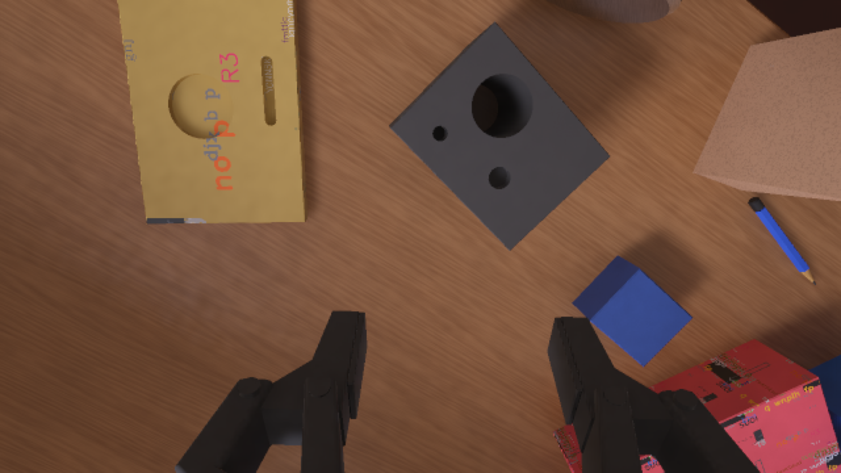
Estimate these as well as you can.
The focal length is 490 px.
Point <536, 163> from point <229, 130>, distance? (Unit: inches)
7.3 in
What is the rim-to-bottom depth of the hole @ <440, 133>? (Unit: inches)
0.5 in
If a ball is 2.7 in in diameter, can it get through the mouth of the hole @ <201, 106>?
no
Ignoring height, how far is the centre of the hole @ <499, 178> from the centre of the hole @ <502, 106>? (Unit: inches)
1.4 in
